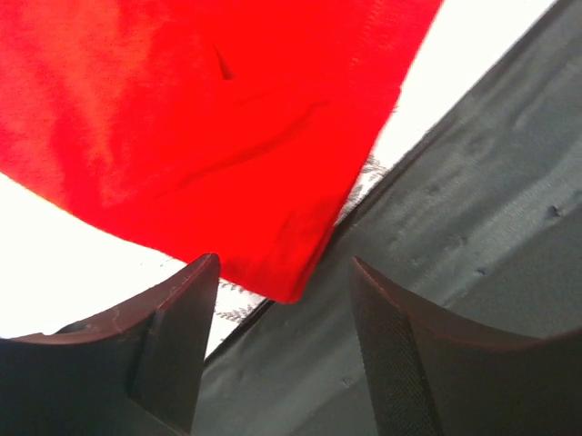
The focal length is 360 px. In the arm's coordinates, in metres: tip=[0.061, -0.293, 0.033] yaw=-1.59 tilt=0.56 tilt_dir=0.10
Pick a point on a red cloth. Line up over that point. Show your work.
Red cloth: at (195, 127)
Going straight down, the gripper lands at: (283, 247)
Gap right in the picture ≈ -0.038 m
Gap up in the picture ≈ 0.054 m
Picture right, in the arm's axes = (cos(yaw), sin(yaw)) = (cos(-1.59), sin(-1.59)) = (-0.019, -1.000)
Picture up, in the arm's axes = (-sin(yaw), cos(yaw)) = (1.000, -0.019)
Move = gap right * picture right + gap up * picture up = -0.038 * (-0.019, -1.000) + 0.054 * (1.000, -0.019) = (0.055, 0.037) m
Target = tip + move = (0.061, -0.293) + (0.055, 0.037) = (0.116, -0.256) m
Length of the move = sqrt(0.055^2 + 0.037^2) = 0.066 m
Lined up before the move (within 0.02 m)? 0.066 >= 0.02, so no
